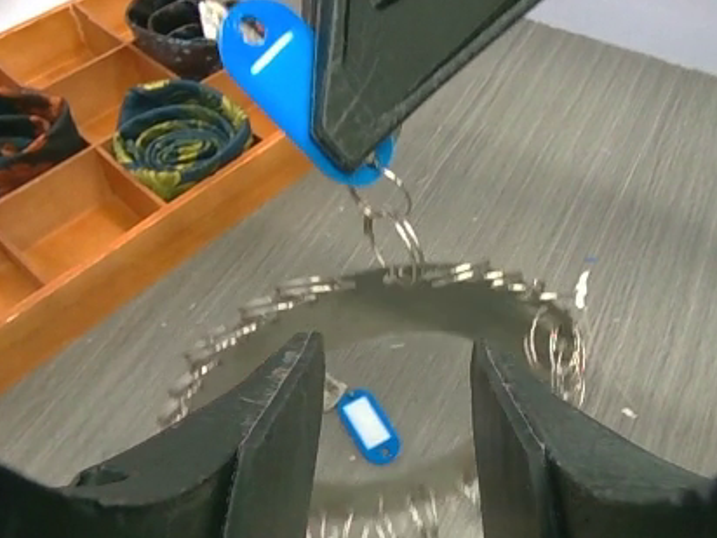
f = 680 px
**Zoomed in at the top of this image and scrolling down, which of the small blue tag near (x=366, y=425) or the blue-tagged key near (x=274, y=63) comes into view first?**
the blue-tagged key

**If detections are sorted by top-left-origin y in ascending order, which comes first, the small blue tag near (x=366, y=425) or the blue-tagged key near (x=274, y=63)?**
the blue-tagged key

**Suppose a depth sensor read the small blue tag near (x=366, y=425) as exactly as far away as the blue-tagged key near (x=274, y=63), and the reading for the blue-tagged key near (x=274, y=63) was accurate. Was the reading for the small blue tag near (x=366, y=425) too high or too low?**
too low

